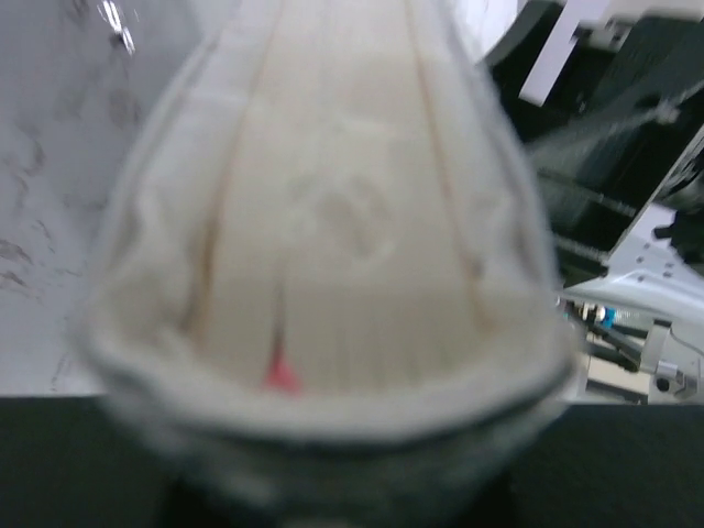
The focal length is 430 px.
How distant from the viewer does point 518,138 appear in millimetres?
259

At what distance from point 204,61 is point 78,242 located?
0.086 metres

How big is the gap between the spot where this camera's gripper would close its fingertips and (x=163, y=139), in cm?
9.8

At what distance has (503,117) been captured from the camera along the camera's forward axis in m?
0.256

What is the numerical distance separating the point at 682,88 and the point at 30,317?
0.240 meters

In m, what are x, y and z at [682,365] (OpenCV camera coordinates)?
(0.669, 0.206, 0.878)

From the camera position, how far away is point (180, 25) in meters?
0.160

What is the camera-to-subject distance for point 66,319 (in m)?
0.144

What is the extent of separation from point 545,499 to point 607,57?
0.840 ft

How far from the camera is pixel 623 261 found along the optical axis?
0.412 meters

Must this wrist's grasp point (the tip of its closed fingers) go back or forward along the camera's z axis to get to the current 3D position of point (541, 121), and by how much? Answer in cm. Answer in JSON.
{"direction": "forward", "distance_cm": 9.5}

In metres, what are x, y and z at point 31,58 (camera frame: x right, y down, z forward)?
(-0.093, -0.059, 0.122)

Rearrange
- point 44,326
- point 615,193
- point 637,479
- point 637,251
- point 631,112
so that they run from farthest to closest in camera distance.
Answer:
1. point 637,251
2. point 615,193
3. point 631,112
4. point 44,326
5. point 637,479

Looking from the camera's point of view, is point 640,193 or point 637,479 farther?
point 640,193

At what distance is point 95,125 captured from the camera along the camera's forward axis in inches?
5.53

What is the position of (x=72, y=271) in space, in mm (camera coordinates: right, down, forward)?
(-96, 2, 143)

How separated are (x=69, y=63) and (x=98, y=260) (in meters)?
0.063

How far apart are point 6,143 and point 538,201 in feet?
0.621

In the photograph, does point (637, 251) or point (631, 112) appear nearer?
point (631, 112)

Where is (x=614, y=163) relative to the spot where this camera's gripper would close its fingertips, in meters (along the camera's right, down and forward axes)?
(0.109, -0.062, 0.030)

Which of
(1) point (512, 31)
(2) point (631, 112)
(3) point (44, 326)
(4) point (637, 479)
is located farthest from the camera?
(1) point (512, 31)

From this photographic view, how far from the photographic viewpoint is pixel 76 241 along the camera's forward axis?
142 millimetres

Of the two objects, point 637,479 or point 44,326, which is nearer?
point 637,479

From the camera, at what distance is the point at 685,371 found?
0.877 meters

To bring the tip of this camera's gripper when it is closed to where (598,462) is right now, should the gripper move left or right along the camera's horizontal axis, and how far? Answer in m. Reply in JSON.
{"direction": "right", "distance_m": 0.019}

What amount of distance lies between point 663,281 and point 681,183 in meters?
0.208

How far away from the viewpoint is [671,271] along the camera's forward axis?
1.341ft
